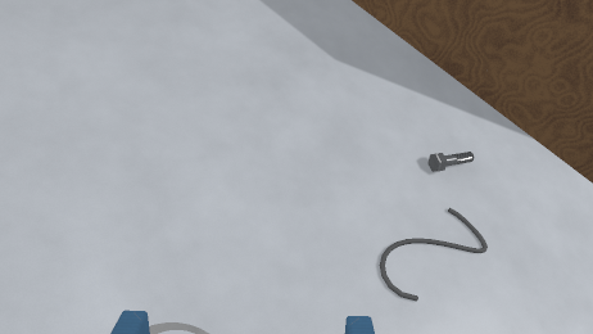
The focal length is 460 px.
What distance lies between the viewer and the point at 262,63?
429 millimetres

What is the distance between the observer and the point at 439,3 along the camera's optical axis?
1.835 ft

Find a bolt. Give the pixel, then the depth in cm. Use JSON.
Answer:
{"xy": [448, 161], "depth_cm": 41.0}

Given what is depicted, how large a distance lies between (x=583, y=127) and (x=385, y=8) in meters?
0.28

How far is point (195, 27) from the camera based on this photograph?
0.43 metres

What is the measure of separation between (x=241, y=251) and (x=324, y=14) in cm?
28.8

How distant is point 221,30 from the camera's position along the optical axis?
438 mm

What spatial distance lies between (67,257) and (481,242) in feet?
1.02

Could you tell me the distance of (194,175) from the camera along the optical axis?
0.34 metres

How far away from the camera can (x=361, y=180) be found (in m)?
0.39

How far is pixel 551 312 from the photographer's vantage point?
0.36 meters

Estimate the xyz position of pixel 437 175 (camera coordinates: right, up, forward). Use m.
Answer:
(0.125, -0.008, 0.413)

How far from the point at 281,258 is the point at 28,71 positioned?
0.780ft

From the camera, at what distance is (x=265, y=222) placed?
33.8cm

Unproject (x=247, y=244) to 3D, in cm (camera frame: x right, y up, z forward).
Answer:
(-3.5, -5.5, 32.4)
